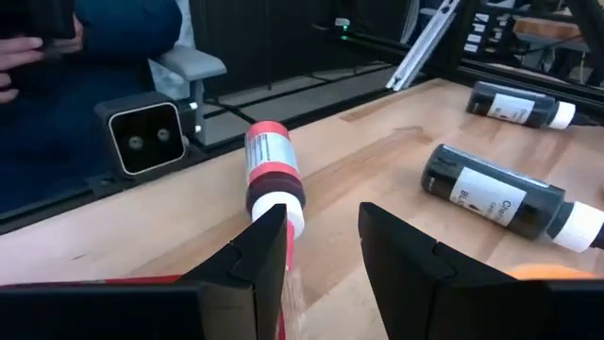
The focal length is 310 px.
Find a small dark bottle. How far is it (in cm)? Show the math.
Location: (514, 199)
Opposite edges: (506, 227), (526, 176)
Size in pixels = √((526 − 506)² + (227 − 176)²) = 55 px
Actual size ≈ 3.3 cm
Depth = focal length × actual size / size in pixels = 310 × 3.3 / 55 = 18.6 cm
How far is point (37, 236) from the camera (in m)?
0.17
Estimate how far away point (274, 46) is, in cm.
239.9
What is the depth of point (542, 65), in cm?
119.3
